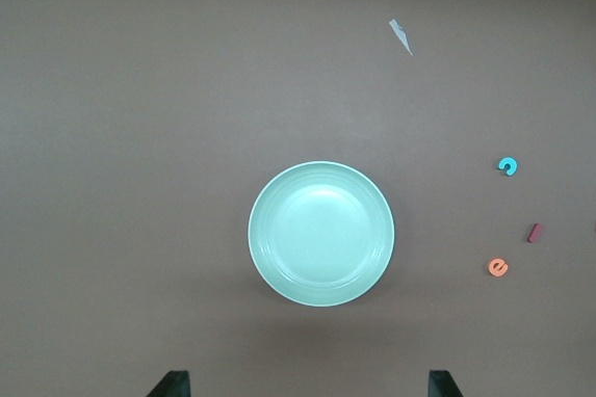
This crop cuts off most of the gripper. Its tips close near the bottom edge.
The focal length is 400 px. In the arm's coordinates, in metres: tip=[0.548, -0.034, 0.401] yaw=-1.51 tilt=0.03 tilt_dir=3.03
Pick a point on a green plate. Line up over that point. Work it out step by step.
Green plate: pixel (319, 232)
Where the gripper would land: (330, 237)
Gap right in the picture ≈ -0.016 m
Gap up in the picture ≈ 0.007 m
Picture right, in the arm's axes = (cos(yaw), sin(yaw)) = (cos(-1.51), sin(-1.51)) = (0.061, -0.998)
Picture up, in the arm's axes = (-sin(yaw), cos(yaw)) = (0.998, 0.061)
Move = gap right × picture right + gap up × picture up = -0.016 × (0.061, -0.998) + 0.007 × (0.998, 0.061) = (0.006, 0.016) m
New position = tip + move = (0.548, -0.034) + (0.006, 0.016) = (0.554, -0.018) m
Length of the move = √(0.006² + 0.016²) = 0.017 m
Lined up before the move (within 0.02 m)? 0.017 < 0.02, so yes
